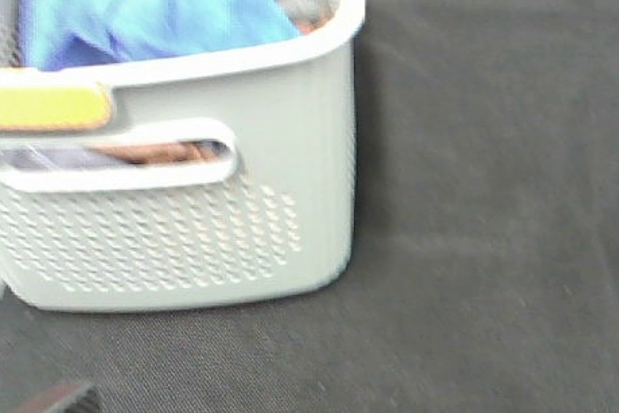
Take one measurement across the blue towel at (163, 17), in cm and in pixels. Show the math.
Physical size ≈ 20.1 cm
Edges: (20, 17), (287, 17)
Size in pixels = 287 − 20 = 267 px
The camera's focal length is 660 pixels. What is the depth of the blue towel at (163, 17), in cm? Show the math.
Depth = focal length × physical size ÷ size in pixels = 660 × 20.1 ÷ 267 = 49.7 cm
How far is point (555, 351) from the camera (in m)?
0.425
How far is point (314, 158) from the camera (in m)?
0.363
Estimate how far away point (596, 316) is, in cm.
44.2
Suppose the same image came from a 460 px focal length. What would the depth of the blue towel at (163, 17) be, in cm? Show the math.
Depth = focal length × physical size ÷ size in pixels = 460 × 20.1 ÷ 267 = 34.6 cm
